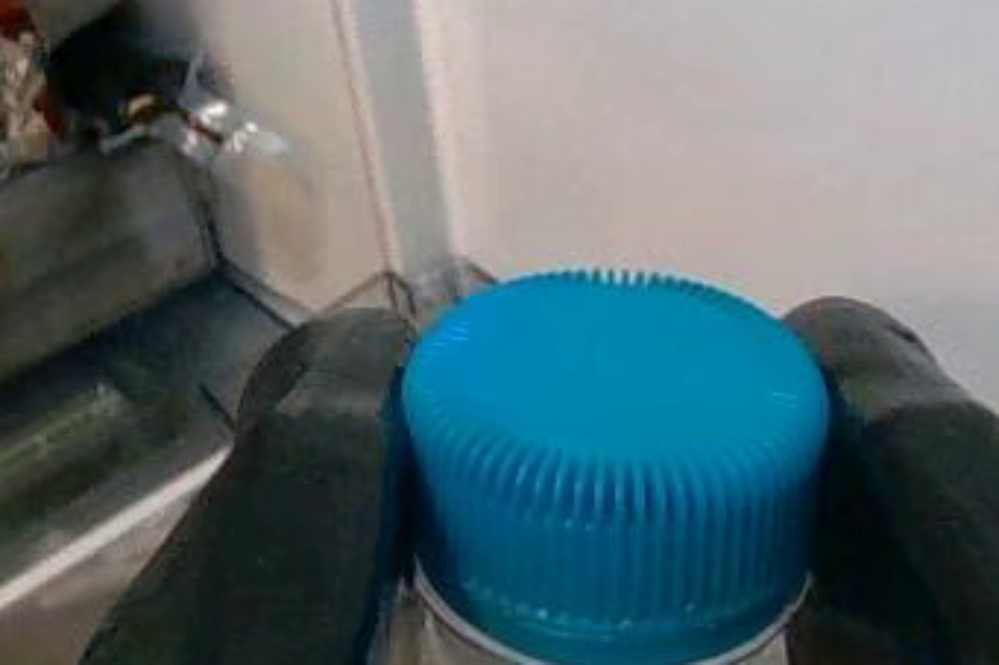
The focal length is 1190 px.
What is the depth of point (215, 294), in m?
0.646
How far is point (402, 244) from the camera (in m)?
0.458
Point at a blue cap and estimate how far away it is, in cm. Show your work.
Location: (616, 429)
Edges: (420, 471), (815, 471)
Size in the image = 815 − 420 = 395 px
True size ≈ 2.5 cm
Depth = focal length × true size ÷ size in the image = 1190 × 2.5 ÷ 395 = 7.5 cm
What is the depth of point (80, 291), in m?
0.603
